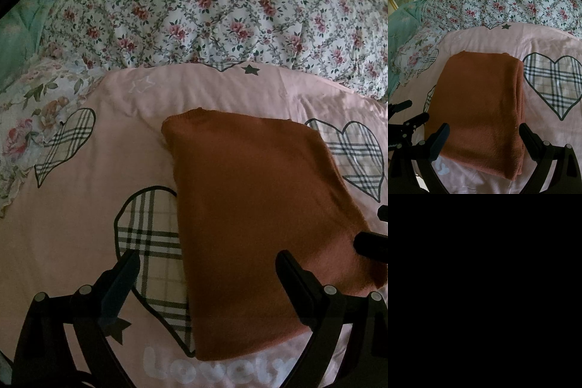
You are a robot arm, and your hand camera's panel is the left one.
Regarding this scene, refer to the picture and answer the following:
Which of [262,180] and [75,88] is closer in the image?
[262,180]

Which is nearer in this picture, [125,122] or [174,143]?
[174,143]

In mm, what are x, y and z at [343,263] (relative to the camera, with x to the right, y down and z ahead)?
(158, 74, 138)

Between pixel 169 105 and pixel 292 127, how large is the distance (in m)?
0.215

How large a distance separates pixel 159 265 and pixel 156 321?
0.063 meters

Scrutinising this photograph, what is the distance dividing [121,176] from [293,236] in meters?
0.231

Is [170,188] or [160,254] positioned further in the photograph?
[170,188]

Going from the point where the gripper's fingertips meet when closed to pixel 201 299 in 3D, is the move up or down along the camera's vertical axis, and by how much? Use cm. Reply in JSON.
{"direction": "down", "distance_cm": 5.2}

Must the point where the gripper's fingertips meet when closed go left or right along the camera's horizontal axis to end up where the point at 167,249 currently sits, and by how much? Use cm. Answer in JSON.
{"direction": "left", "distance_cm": 4.0}

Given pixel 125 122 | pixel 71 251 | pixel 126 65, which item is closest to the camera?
pixel 71 251

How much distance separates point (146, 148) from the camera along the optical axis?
271 millimetres

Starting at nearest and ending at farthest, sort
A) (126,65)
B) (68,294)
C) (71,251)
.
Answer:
(68,294), (71,251), (126,65)

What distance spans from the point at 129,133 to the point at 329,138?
1.212 ft

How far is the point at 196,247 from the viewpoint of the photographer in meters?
0.160

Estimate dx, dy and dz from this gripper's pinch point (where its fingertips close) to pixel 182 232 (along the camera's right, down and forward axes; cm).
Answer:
(-2.0, -0.2, 4.2)

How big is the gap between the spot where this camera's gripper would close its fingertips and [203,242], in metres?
0.032

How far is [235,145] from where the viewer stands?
21.7 cm

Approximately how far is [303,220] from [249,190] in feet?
0.216

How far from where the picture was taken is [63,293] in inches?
6.46

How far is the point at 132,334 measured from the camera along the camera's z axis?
0.145 meters

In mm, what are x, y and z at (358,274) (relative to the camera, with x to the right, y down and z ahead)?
(181, 88, 128)

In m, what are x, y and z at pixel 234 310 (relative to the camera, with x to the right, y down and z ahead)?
(0.033, 0.100, 0.132)

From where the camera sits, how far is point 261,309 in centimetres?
13.0

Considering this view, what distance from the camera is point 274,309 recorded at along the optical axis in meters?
0.128

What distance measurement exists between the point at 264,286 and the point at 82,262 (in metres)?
0.208

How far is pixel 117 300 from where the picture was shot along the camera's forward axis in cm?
7.4

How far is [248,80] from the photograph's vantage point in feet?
1.058
